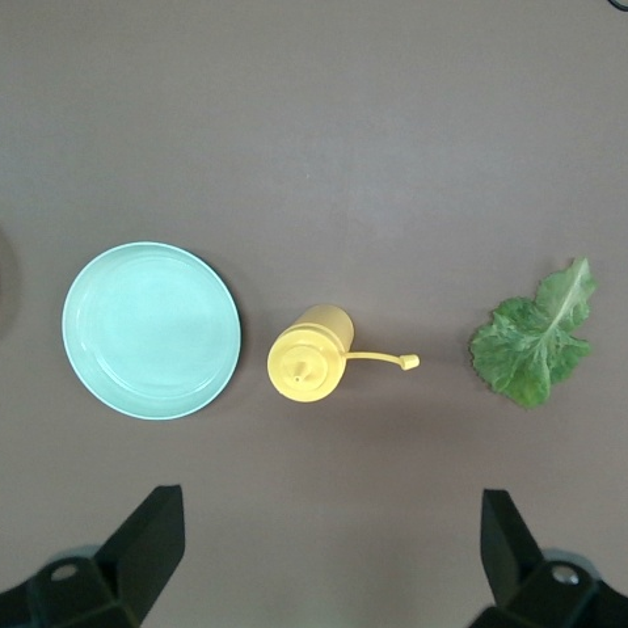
The mint green plate @ column 151, row 321 is placed, relative to the yellow squeeze bottle, to the left in this shot.
Left/right direction to push the lettuce leaf to the yellow squeeze bottle: left.
